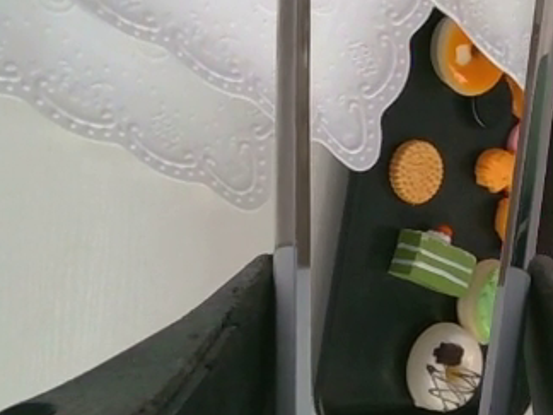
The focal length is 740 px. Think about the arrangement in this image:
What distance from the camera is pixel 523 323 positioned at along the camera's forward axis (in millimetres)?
127

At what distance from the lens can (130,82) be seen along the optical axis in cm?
43.3

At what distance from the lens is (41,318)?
1.394 ft

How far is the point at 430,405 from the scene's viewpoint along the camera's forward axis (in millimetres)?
557

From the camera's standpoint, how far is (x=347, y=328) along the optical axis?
0.54 metres

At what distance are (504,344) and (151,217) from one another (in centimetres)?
34.4

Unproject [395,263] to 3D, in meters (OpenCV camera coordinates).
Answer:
(0.090, 0.042, 0.546)

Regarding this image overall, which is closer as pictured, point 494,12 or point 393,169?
point 494,12

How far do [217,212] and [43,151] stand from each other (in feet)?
0.36

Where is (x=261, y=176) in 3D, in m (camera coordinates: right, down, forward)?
(-0.007, -0.020, 0.476)

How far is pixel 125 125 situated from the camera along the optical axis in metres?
0.43

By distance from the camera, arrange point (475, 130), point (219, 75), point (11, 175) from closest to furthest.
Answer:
point (219, 75)
point (11, 175)
point (475, 130)

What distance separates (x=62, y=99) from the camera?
1.341ft

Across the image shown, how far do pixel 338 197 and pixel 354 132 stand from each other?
0.550ft

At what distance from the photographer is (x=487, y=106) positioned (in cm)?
58.3

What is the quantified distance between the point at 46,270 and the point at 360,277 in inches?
8.58

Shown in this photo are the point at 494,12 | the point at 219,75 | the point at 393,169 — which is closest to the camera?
the point at 494,12

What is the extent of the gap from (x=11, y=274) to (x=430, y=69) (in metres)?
0.33

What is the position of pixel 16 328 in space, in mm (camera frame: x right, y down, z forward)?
(-133, 63, 418)

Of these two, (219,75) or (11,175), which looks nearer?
(219,75)

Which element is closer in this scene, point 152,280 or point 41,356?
point 41,356

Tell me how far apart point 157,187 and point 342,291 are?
158 millimetres

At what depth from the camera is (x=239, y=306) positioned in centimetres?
11.5
